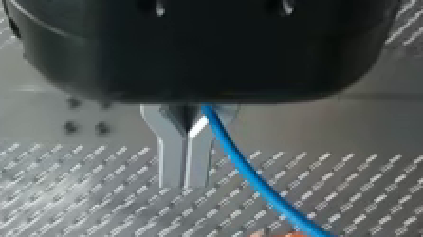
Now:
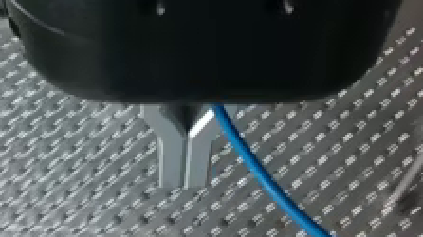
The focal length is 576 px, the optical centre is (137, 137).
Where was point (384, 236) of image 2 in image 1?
out of view
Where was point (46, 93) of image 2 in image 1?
out of view
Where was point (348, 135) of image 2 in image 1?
out of view
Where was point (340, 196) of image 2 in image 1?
out of view
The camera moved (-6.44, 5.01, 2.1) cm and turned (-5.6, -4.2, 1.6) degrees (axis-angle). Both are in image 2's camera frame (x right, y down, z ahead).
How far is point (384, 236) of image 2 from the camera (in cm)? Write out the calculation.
Match in image 1: out of view, so can't triangulate
Depth by eye ~ 40.4 cm
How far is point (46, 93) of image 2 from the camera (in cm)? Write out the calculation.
Match in image 1: out of view, so can't triangulate
Depth by eye ~ 49.9 cm
